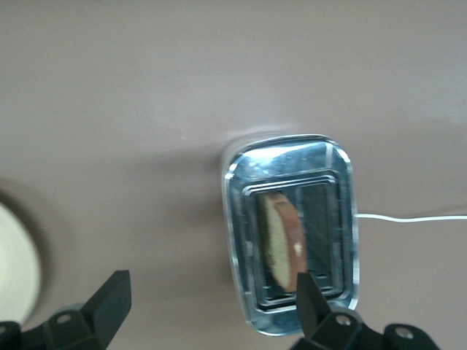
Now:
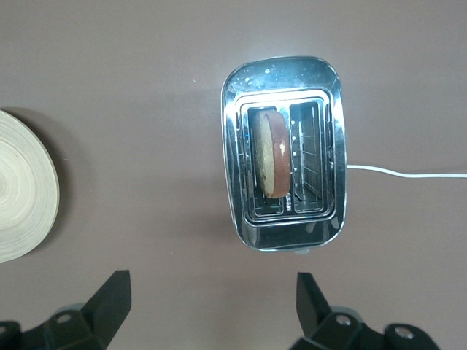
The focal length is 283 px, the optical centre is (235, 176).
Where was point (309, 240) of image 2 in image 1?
hidden
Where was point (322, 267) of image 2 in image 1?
hidden
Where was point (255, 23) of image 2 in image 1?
[246, 76]
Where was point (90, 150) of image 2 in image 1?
[71, 216]
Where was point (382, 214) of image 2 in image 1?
[381, 259]
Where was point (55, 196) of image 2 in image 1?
[35, 271]
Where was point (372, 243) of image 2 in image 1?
[372, 287]
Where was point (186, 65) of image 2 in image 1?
[174, 121]
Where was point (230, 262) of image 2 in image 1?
[231, 320]
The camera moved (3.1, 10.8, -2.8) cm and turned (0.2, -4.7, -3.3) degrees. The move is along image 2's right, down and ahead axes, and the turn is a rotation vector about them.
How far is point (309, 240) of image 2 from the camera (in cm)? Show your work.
Same point in image 1: hidden, so can't triangulate
Estimated depth ≈ 37.6 cm
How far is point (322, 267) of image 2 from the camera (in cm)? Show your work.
Same point in image 1: hidden, so can't triangulate
Estimated depth ≈ 57.5 cm
